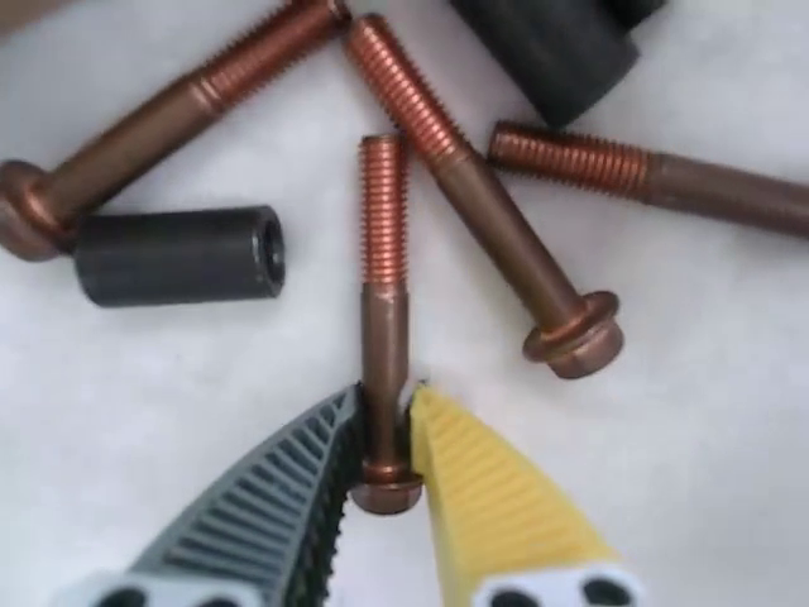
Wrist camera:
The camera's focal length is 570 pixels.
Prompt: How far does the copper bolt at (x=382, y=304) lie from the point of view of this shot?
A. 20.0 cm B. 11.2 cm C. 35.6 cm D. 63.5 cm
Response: B

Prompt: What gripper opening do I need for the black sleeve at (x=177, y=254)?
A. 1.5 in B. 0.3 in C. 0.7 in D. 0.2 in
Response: C

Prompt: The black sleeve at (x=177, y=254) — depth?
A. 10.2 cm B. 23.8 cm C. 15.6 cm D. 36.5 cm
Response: A

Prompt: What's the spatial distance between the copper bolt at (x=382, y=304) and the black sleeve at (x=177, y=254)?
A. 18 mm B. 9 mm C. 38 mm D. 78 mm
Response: C

